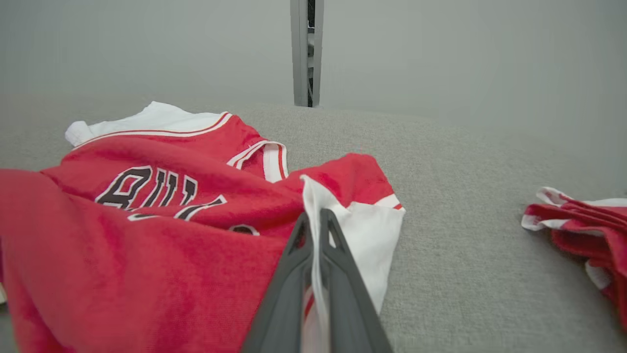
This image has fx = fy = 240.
| farther target (the spot at (x=451, y=217), the spot at (x=227, y=37)) | spot at (x=227, y=37) |
| the spot at (x=470, y=70) depth value (mm) | 509 |
| the spot at (x=356, y=176) depth (mm) | 183 |
| farther from lens, the spot at (x=60, y=48) or the spot at (x=142, y=147) | spot at (x=60, y=48) |
| camera-to-spot at (x=507, y=78) distance (mm) | 506 |
| distance from the spot at (x=142, y=147) to the spot at (x=470, y=70) (mm) | 606 |
